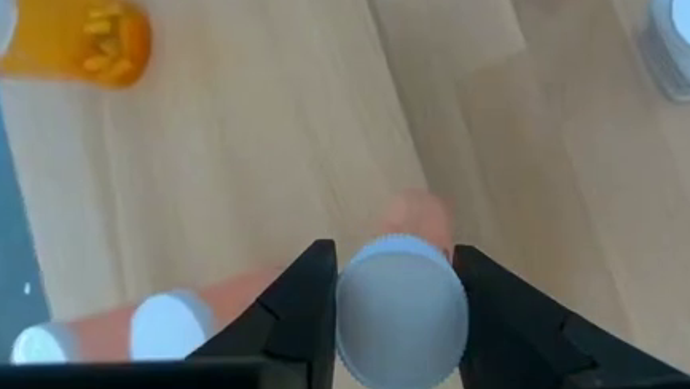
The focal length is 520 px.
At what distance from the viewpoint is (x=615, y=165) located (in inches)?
10.79

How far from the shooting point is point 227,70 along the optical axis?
20.0cm

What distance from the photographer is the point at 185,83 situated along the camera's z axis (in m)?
0.209

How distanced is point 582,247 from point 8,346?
2.250m

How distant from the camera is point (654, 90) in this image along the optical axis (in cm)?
26.4

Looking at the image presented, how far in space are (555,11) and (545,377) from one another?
0.271 m

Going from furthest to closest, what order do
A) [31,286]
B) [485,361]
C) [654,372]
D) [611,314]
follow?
1. [31,286]
2. [611,314]
3. [485,361]
4. [654,372]

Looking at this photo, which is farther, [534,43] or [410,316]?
[534,43]

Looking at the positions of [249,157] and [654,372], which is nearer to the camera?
[654,372]

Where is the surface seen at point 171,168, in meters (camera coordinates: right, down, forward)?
(-0.072, -0.011, 0.214)

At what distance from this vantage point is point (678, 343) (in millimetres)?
267

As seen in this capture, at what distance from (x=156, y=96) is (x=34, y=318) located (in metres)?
2.041

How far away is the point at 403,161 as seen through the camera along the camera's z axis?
0.171m

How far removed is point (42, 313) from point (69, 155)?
1946 millimetres

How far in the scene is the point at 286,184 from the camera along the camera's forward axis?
19.1 cm

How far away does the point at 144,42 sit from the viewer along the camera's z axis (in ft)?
0.700

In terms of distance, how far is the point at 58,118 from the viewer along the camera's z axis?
0.242 m

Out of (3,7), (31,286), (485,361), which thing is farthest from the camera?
(31,286)

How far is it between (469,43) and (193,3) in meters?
0.167

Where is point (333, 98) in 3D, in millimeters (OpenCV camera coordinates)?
(-4, -34, 181)

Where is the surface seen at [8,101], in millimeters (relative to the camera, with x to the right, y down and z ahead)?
(-167, -47, 257)

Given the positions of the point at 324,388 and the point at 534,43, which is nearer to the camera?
the point at 324,388

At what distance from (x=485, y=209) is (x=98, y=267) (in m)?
0.209
